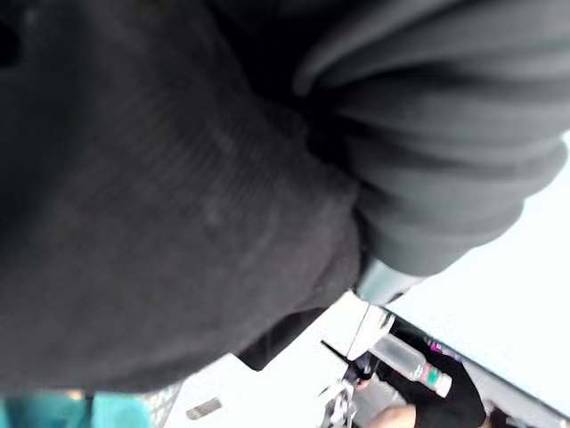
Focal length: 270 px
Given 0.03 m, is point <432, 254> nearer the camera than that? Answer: no
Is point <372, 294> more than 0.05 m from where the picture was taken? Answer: yes
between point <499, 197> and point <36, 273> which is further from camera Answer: point <499, 197>
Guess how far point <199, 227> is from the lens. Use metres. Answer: about 0.050 m
